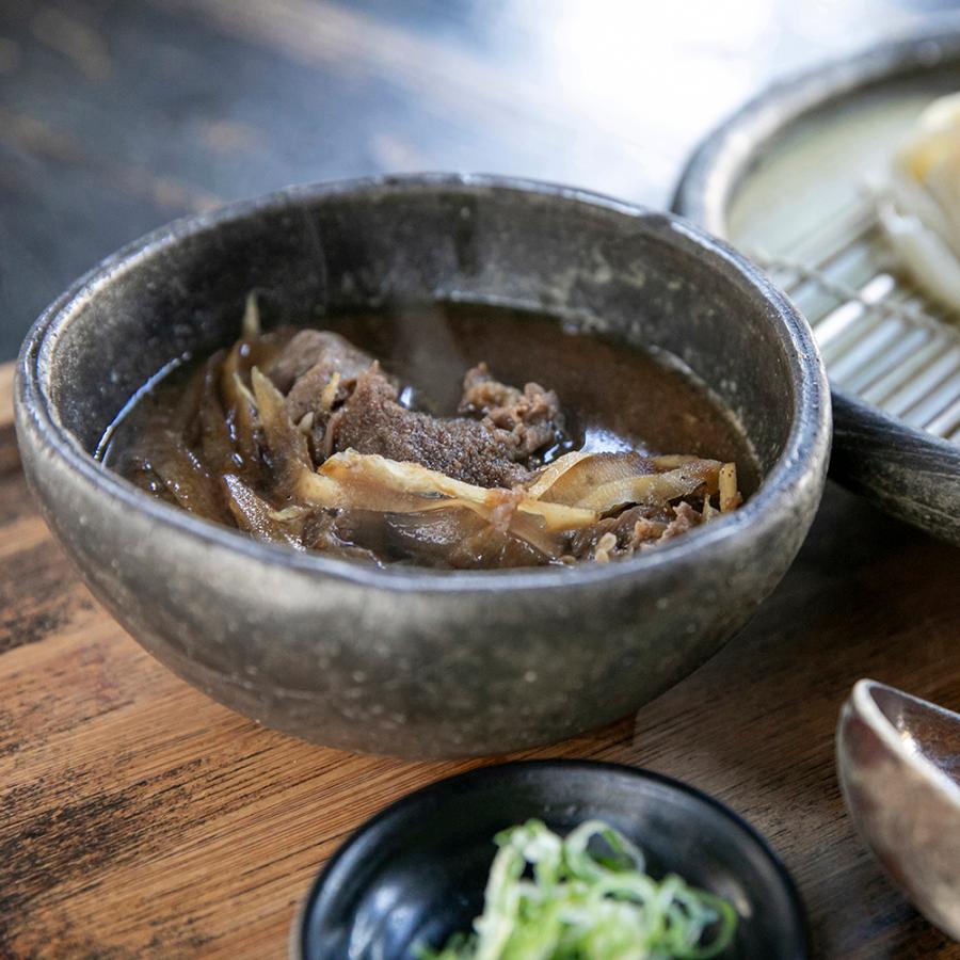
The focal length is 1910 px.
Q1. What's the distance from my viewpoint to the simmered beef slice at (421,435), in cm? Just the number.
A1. 36.2

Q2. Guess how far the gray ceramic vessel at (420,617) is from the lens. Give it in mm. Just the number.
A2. 292

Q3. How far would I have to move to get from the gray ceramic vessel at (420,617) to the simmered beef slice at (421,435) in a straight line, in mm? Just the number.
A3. 75

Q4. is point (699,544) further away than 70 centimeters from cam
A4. No.

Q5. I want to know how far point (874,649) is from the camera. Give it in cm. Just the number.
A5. 37.0

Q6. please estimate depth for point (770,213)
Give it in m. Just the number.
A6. 0.493

